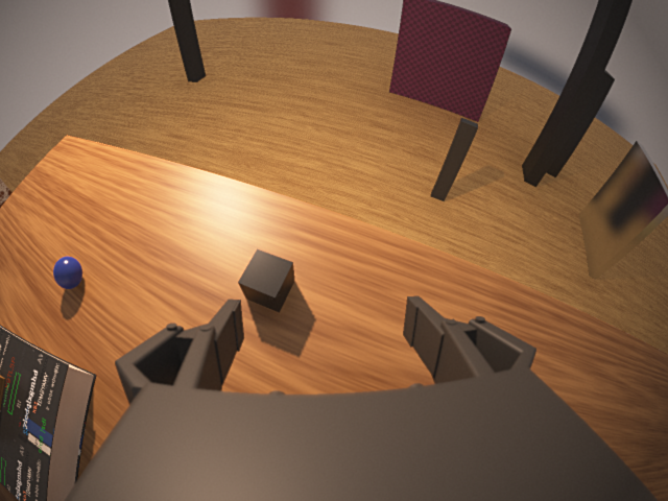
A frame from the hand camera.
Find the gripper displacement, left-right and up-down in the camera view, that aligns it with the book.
20.2 centimeters to the left, 7.0 centimeters down
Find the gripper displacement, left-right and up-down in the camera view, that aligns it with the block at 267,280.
3.5 centimeters to the left, 0.8 centimeters up
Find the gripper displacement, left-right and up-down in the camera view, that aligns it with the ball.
21.5 centimeters to the left, 0.6 centimeters up
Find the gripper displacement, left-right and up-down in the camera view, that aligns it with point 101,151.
29.2 centimeters to the left, 13.1 centimeters up
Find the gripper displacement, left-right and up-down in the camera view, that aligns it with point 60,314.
23.6 centimeters to the left, 3.4 centimeters down
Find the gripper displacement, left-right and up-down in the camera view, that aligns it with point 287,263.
2.2 centimeters to the left, 1.7 centimeters up
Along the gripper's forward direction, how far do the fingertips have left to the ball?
5.0 centimeters
